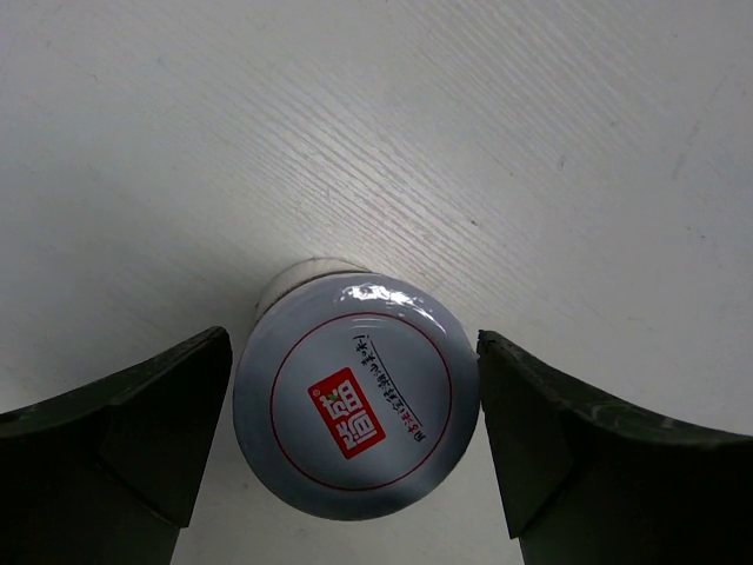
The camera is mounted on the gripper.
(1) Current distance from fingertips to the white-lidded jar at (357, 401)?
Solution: 42mm
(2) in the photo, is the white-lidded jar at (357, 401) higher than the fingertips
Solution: no
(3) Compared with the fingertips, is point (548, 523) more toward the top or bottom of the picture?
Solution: bottom
